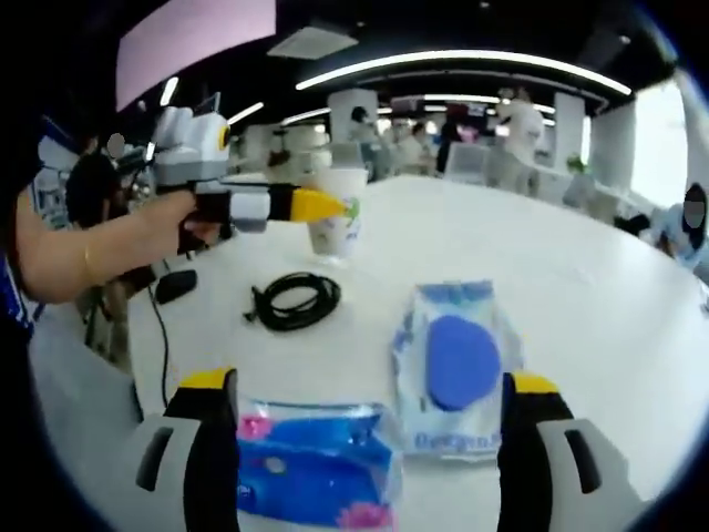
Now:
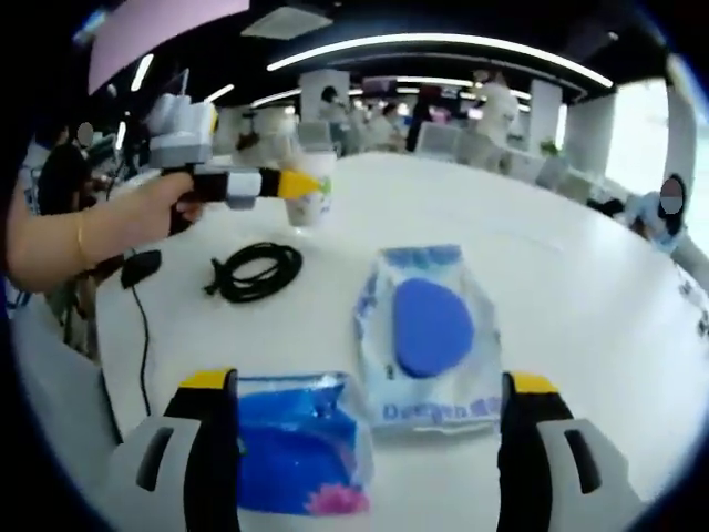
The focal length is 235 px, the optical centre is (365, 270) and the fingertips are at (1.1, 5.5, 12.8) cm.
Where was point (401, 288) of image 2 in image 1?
[435, 324]
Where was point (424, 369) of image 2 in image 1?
[454, 403]
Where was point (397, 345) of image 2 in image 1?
[429, 379]
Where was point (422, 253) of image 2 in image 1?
[457, 289]
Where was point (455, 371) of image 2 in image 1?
[481, 405]
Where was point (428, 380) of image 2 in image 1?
[456, 413]
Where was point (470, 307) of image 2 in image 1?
[499, 343]
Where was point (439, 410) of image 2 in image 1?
[464, 441]
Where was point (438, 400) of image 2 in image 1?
[463, 432]
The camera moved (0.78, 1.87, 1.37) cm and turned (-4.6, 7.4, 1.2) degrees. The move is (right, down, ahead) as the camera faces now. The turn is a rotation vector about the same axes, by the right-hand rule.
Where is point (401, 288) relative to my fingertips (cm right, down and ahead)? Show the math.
In image 1: (435, 324)
Lens distortion: too large to triangulate
Depth ≈ 23.7 cm
Right of the camera = (x - centre x) × depth / focal length = (401 - 365) × 23.7 / 235 = 3.6 cm
Down from the camera = (y - centre y) × depth / focal length = (288 - 270) × 23.7 / 235 = 1.8 cm
Offset = (right, down, depth) - fingertips = (3.6, 1.8, 23.7) - (1.1, 5.5, 12.8) = (2.5, -3.7, 10.9) cm
Between the fingers? no
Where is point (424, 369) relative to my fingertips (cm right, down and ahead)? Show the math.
In image 1: (454, 403)
Lens distortion: too large to triangulate
Depth ≈ 16.3 cm
Right of the camera ≈ 4.5 cm
Down from the camera ≈ 7.5 cm
Offset = (right, down, depth) - fingertips = (4.5, 7.5, 16.3) - (1.1, 5.5, 12.8) = (3.4, 2.0, 3.5) cm
Between the fingers? no
